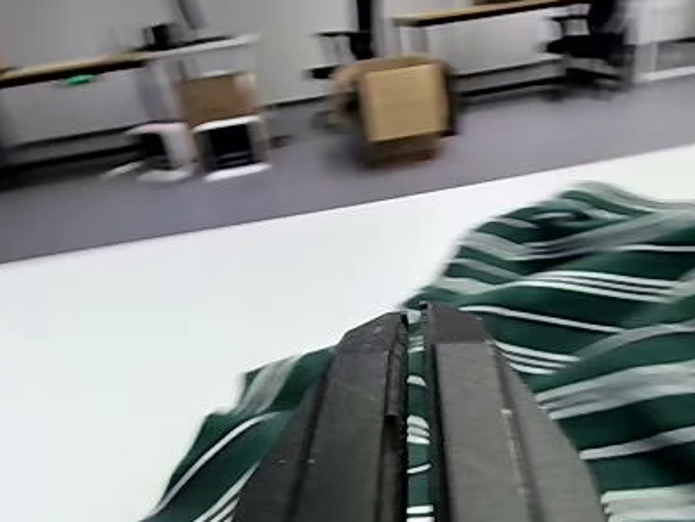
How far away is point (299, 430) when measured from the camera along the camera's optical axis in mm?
65

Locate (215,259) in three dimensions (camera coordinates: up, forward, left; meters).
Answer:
(0.001, 0.423, 0.104)

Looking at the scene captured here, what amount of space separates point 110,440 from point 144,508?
0.177ft

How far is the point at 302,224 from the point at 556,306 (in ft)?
0.88

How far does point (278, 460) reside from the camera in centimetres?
6.2

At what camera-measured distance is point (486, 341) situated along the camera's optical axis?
7.8 cm

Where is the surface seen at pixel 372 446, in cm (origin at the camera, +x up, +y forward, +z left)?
(-2.2, 6.2, -0.3)

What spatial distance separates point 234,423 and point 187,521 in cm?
4.3

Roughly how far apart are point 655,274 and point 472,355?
198mm

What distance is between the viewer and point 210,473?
0.21m

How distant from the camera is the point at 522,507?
5.4 cm

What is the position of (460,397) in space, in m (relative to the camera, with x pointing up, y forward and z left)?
(-0.018, 0.066, -0.015)

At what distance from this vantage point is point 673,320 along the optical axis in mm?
208

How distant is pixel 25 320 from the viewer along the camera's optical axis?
373 mm

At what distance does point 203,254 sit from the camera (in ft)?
1.42

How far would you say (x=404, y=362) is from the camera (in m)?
0.08
